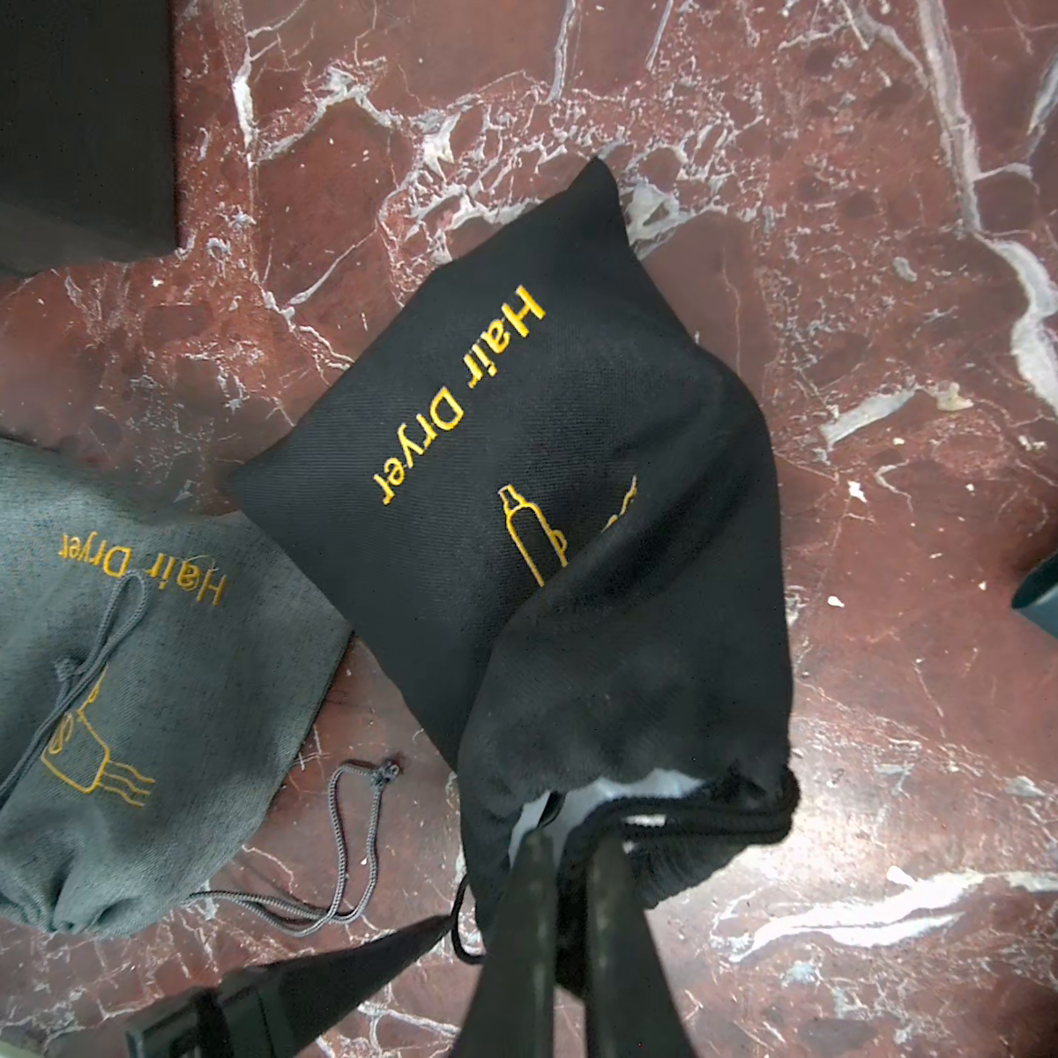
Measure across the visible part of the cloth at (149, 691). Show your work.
Real span ≈ 18.7 cm
Opposite edges: (149, 505), (149, 923)
Apparent span = 923 - 505 = 418 px
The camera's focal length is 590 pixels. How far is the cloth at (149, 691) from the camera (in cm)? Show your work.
Depth = focal length · real span / apparent span = 590 · 18.7 / 418 = 26.4 cm
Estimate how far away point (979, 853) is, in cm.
21.9
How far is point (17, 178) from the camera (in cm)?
24.9
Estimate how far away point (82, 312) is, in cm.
35.9
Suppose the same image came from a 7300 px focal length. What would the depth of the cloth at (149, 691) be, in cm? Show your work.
Depth = focal length · real span / apparent span = 7300 · 18.7 / 418 = 326.6 cm
